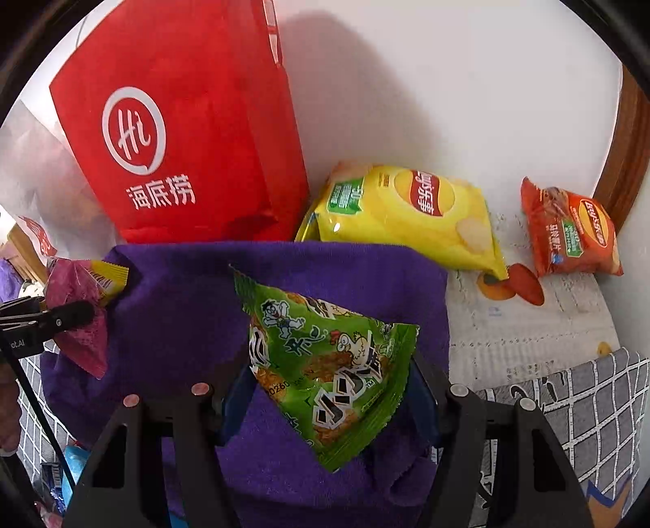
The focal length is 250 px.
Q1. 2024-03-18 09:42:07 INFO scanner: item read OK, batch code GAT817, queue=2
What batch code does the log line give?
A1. The batch code is GAT817.

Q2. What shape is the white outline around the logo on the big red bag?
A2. It is a rounded oval, close to a circle.

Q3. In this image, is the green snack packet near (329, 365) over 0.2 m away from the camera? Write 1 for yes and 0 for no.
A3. 0

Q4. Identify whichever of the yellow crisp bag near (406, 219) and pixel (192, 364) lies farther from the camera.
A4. yellow crisp bag near (406, 219)

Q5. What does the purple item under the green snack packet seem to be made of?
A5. Soft fabric

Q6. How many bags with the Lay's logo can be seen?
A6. There are two bags with the Lay's logo.

